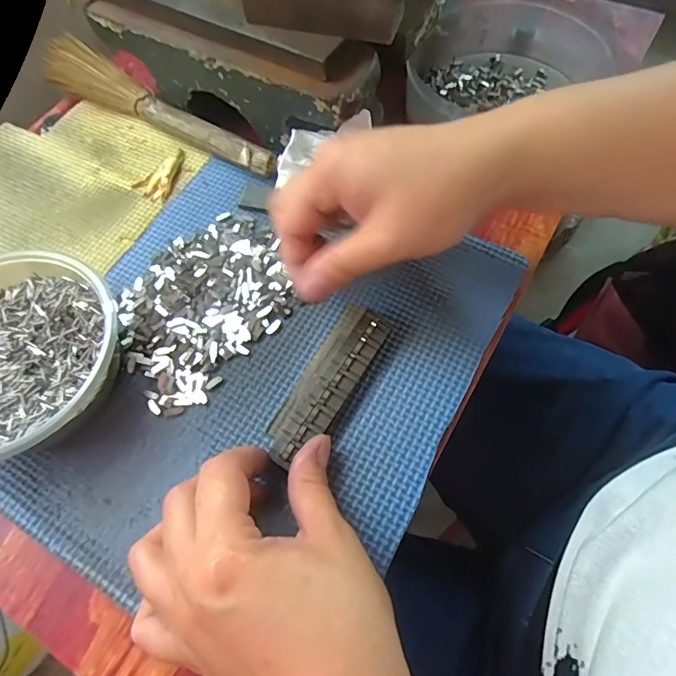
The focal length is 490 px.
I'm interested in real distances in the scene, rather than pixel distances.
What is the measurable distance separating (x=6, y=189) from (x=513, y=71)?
1.292ft

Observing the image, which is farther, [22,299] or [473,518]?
[473,518]

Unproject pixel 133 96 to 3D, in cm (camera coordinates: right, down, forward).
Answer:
(-15.6, -18.5, 37.4)

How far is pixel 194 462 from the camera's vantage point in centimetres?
25.8

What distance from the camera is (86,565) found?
9.47 inches

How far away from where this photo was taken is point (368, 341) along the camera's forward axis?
0.890ft

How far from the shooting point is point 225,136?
0.338m

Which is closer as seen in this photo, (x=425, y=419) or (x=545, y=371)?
(x=425, y=419)

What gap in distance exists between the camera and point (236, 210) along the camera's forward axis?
33.1 centimetres

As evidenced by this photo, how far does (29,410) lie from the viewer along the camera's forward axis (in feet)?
0.805

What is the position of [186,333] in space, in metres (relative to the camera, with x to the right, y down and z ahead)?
(-0.089, -0.003, 0.286)

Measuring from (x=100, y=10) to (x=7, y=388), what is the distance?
26.6 centimetres

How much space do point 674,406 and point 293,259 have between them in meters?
0.314

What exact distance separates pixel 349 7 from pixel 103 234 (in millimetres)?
209

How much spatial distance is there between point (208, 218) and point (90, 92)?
16.4cm

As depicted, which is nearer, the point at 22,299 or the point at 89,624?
the point at 89,624

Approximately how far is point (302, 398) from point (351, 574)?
9.3 cm

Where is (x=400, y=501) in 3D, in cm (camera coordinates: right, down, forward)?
(3.1, 8.1, 24.3)

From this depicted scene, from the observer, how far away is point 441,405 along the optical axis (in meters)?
0.264

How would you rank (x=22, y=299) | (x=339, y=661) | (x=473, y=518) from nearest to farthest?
(x=339, y=661) < (x=22, y=299) < (x=473, y=518)

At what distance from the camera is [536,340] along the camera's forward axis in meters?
0.415

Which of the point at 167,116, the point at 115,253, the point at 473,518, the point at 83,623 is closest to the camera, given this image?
the point at 83,623

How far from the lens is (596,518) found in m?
0.292
